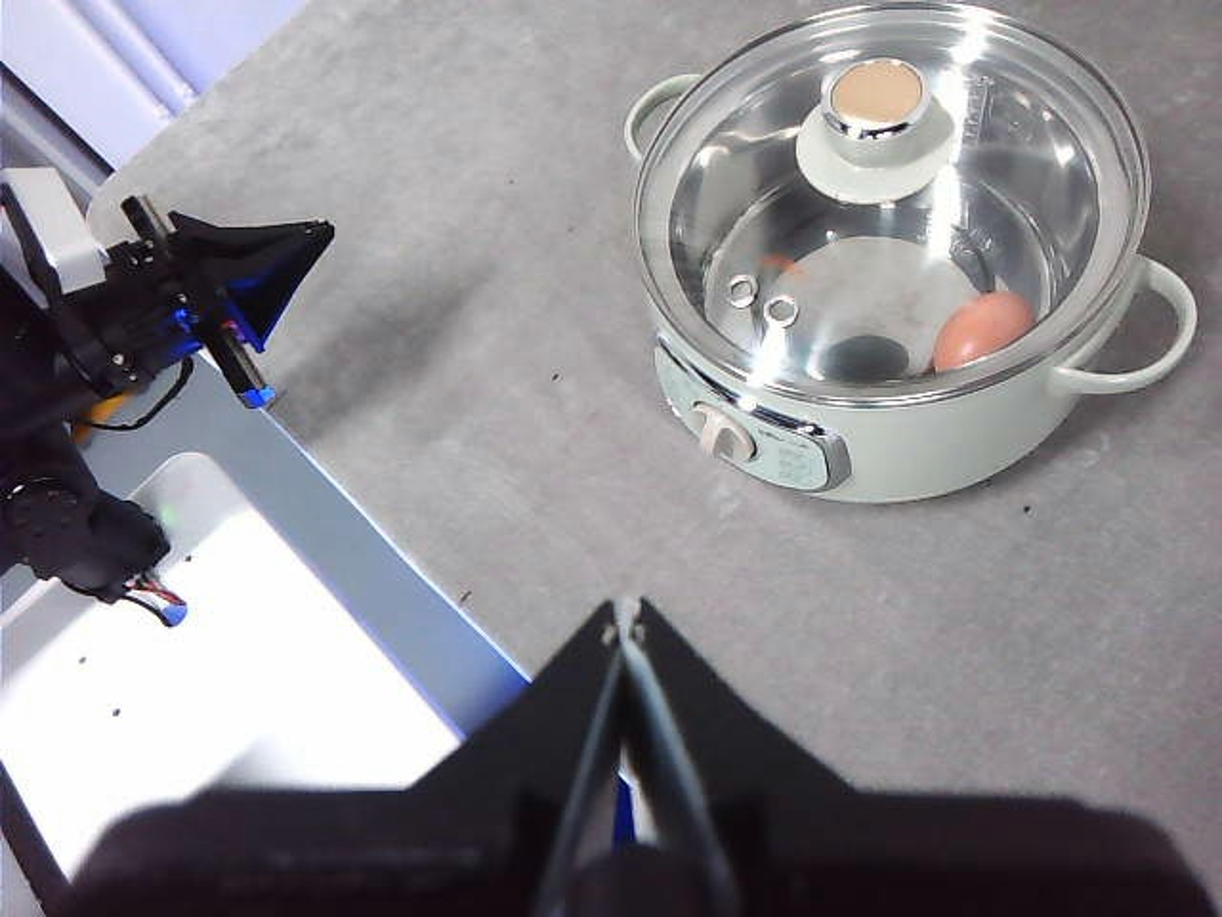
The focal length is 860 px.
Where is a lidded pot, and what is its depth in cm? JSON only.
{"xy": [919, 432], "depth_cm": 39.3}
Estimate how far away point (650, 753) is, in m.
0.10
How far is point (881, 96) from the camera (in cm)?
37.2
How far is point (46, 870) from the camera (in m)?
0.51
